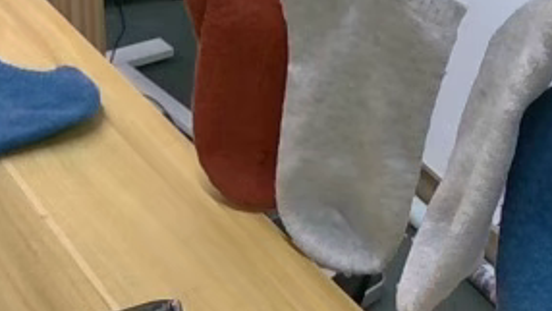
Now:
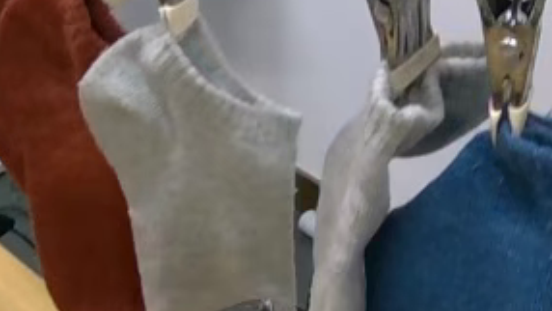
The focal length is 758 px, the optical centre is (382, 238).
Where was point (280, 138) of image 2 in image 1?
[447, 19]
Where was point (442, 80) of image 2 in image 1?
out of view
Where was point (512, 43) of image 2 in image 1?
out of view
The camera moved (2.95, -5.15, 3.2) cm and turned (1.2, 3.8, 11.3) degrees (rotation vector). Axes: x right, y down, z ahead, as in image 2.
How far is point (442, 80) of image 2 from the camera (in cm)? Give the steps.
In image 1: out of view, so can't triangulate
Depth ≈ 23.2 cm
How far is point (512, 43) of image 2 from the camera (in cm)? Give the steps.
In image 1: out of view, so can't triangulate
Depth ≈ 18.9 cm
